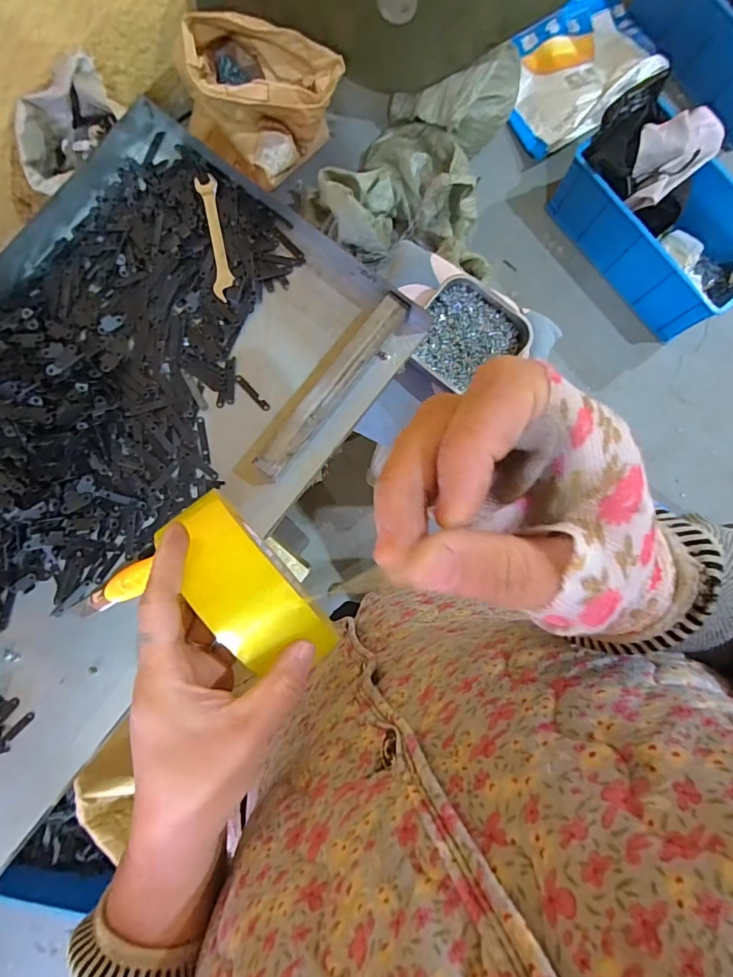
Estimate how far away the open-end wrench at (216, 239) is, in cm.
50.4
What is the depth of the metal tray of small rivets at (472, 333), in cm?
75.8
